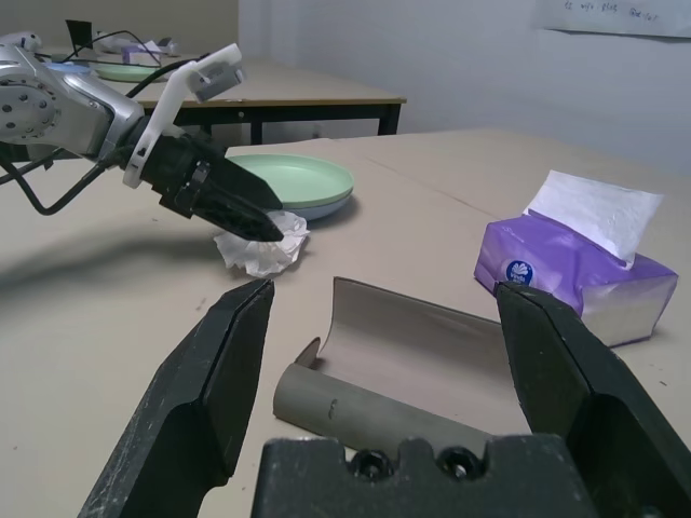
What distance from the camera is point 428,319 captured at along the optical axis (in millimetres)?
274

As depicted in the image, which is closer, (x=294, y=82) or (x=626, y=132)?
(x=626, y=132)

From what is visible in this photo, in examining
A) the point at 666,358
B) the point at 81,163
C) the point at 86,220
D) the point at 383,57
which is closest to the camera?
the point at 666,358

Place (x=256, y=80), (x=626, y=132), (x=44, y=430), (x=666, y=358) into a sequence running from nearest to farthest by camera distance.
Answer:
(x=44, y=430), (x=666, y=358), (x=626, y=132), (x=256, y=80)

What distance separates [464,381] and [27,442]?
247 millimetres

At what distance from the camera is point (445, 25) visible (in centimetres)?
165.6

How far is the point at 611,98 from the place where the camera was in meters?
1.242

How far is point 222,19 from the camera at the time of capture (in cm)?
265.1

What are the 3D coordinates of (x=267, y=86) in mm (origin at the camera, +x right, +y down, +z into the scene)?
(-241, -562, 1419)

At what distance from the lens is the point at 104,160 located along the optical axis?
323 mm

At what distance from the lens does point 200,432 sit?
80mm

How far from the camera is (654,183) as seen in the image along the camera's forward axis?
81.6 cm

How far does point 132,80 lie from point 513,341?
137.5 cm

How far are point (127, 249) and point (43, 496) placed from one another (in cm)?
23.4

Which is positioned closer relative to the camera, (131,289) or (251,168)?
(131,289)

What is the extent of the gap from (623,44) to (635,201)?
1.195m

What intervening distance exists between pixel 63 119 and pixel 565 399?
34.5 cm

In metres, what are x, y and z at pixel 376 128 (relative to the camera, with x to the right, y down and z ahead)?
(0.172, -0.591, 1.991)

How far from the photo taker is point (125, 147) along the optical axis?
1.063 ft

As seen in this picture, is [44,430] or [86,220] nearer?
[44,430]

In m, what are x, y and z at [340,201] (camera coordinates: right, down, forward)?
(0.001, -0.061, 0.479)

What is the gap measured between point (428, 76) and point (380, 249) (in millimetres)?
1567

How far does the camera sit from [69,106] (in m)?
0.297
